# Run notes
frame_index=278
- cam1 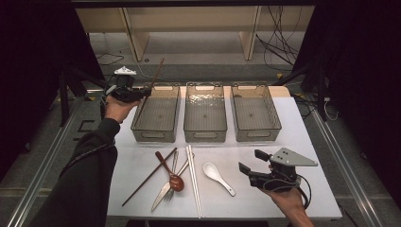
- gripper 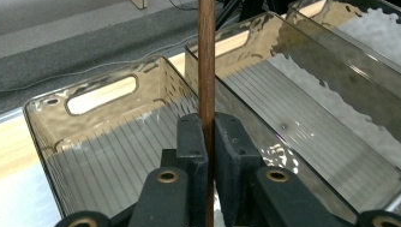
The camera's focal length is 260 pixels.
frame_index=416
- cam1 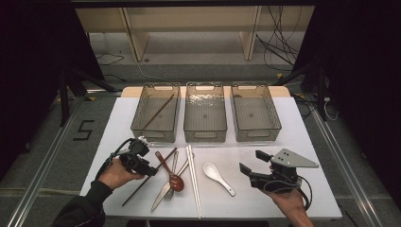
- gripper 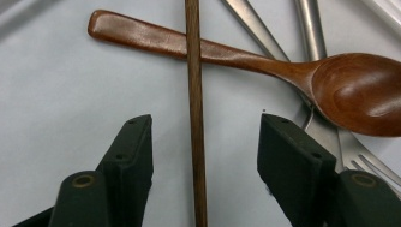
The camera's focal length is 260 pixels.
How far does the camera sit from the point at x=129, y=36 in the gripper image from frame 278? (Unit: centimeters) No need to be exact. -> 149
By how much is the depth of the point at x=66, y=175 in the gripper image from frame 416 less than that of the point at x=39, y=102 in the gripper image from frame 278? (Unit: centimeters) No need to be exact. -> 12
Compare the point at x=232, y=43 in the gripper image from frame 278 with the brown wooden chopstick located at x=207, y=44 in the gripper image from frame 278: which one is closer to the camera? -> brown wooden chopstick located at x=207, y=44 in the gripper image from frame 278
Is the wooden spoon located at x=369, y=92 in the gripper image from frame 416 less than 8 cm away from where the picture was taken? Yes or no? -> no
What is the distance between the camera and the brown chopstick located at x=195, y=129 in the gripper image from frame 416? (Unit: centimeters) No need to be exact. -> 14
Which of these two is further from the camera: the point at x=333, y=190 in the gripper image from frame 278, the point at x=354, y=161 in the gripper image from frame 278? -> point at x=354, y=161 in the gripper image from frame 278
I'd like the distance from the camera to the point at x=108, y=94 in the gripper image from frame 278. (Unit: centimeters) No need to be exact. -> 29
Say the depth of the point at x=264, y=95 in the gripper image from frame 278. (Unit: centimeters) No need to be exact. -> 38
